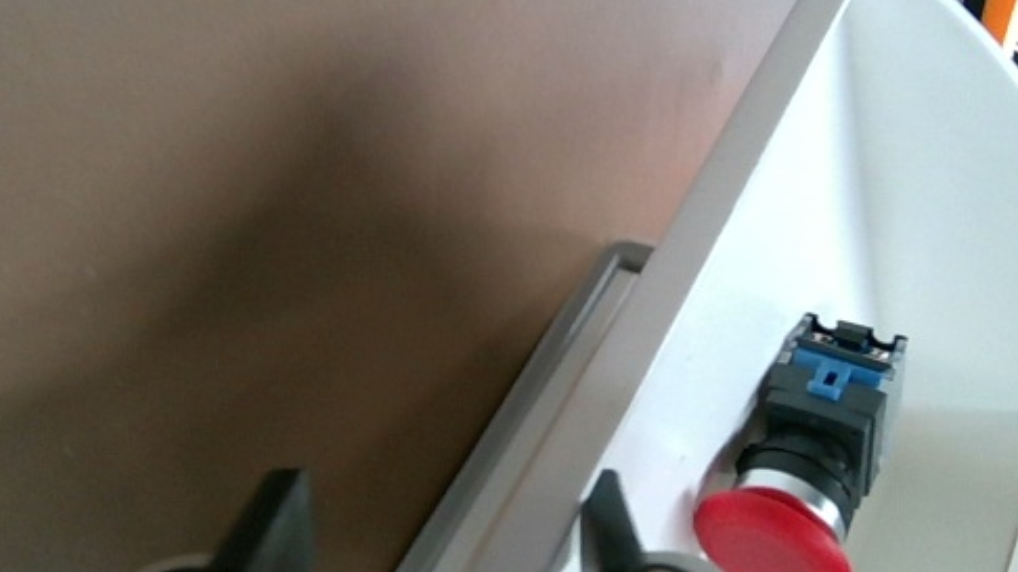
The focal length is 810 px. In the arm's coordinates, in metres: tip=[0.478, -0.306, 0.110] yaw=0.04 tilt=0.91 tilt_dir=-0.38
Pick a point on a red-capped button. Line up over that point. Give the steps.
Red-capped button: pixel (761, 537)
Going straight down, the gripper lands at: (148, 318)
Gap right in the image ≈ 0.064 m
Gap up in the image ≈ -0.031 m
Image right, in the arm's axes = (cos(yaw), sin(yaw)) = (cos(0.04), sin(0.04)) = (0.999, 0.040)
Image up, in the arm's axes = (-sin(yaw), cos(yaw)) = (-0.040, 0.999)
Move = gap right × image right + gap up × image up = 0.064 × (0.999, 0.040) + (-0.031) × (-0.040, 0.999) = (0.065, -0.028) m
Target = tip + move = (0.478, -0.306) + (0.065, -0.028) = (0.543, -0.334) m
Distance to move = √(0.065² + (-0.028)²) = 0.071 m
Already lined up (within 0.02 m)? 0.071 ≥ 0.02, so no
